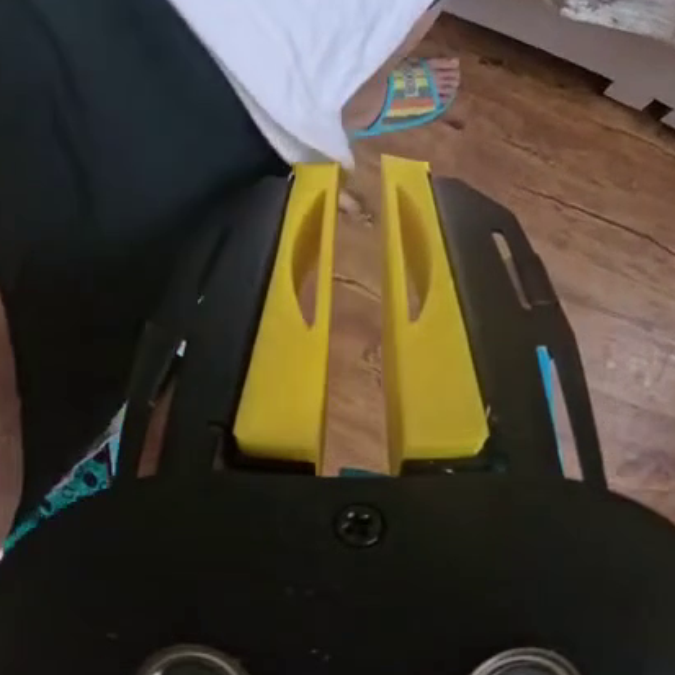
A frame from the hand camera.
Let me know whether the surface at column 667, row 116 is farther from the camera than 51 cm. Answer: yes
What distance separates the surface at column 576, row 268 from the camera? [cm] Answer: The range from the camera to the surface at column 576, row 268 is 100.8 cm.
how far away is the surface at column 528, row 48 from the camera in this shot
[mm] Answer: The estimated depth of the surface at column 528, row 48 from the camera is 969 mm.
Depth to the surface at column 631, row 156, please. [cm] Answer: The z-distance from the camera to the surface at column 631, row 156 is 96.6 cm.
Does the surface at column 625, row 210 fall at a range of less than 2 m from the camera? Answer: yes
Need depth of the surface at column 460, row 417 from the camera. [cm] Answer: Measured from the camera, the surface at column 460, row 417 is 7.1 cm away.
